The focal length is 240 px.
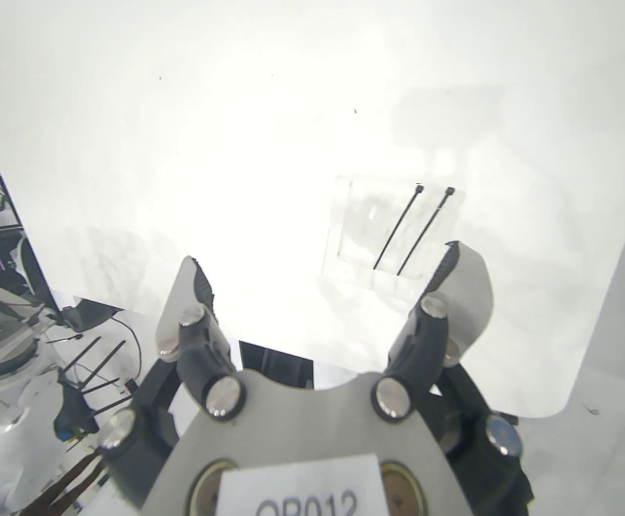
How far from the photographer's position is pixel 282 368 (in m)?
0.839

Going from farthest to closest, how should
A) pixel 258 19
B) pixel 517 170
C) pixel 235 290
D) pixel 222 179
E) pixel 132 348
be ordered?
pixel 132 348 → pixel 235 290 → pixel 222 179 → pixel 258 19 → pixel 517 170

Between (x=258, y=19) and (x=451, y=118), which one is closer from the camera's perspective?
(x=451, y=118)

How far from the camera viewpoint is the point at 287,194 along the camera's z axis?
241 mm

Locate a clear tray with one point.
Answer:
(351, 220)

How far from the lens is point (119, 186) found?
34.2 centimetres

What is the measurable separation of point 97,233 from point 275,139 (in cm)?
41.5

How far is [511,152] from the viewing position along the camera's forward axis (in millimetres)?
163

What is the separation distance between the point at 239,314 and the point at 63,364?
4012 millimetres

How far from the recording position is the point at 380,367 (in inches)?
10.17

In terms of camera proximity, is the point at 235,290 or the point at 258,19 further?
the point at 235,290

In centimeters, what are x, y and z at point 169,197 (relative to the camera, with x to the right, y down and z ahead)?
(-20.9, -7.2, 31.0)

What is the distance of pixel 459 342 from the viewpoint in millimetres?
67

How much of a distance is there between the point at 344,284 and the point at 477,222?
135mm

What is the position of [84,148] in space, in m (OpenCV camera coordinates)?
(-0.369, -0.157, 0.344)

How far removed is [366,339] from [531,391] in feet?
0.502

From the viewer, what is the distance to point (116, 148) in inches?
12.52

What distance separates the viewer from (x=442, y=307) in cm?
6.7
